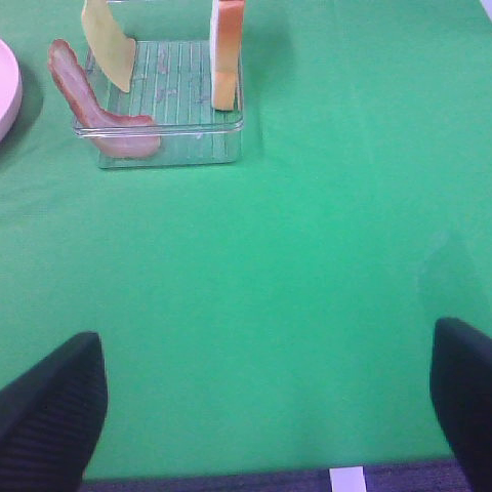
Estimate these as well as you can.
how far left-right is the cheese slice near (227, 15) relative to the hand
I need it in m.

It comes to 0.018 m to the left.

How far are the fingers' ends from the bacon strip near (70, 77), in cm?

About 33.9 cm from the bacon strip near (70, 77).

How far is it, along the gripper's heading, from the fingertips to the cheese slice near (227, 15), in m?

0.317 m from the fingertips.

